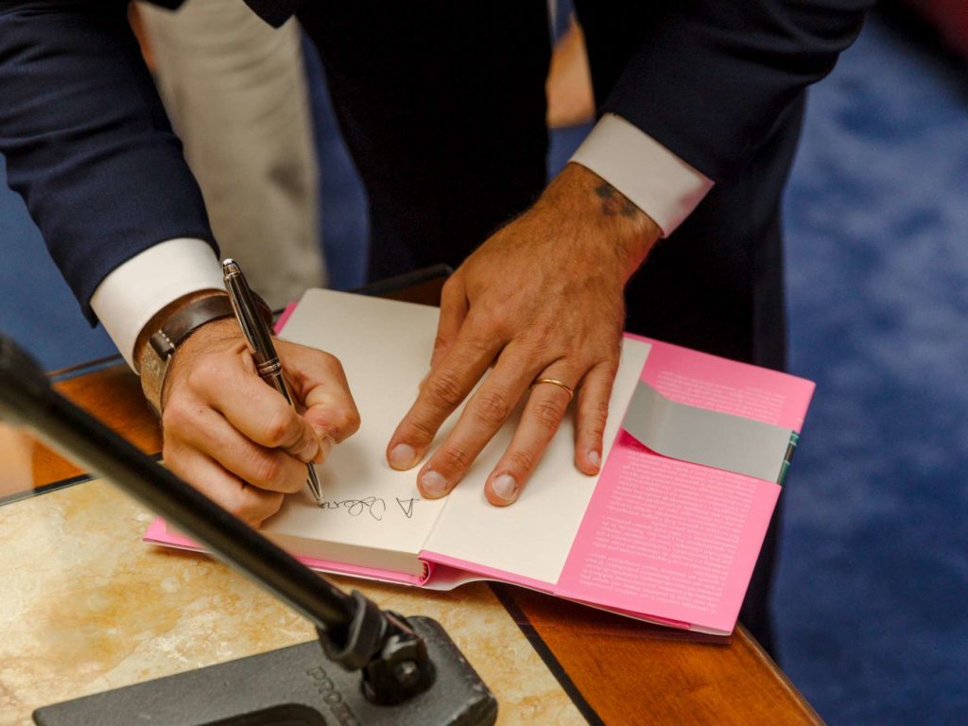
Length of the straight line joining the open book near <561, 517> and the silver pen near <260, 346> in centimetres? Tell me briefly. ~17.3 cm
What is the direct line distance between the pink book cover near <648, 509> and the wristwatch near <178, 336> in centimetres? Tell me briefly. The distance is about 26.6 cm.
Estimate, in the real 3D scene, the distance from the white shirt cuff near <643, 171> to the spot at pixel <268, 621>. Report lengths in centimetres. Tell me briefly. I'd say 34.9 cm.
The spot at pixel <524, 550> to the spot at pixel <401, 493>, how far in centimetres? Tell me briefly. It's about 7.3 cm.
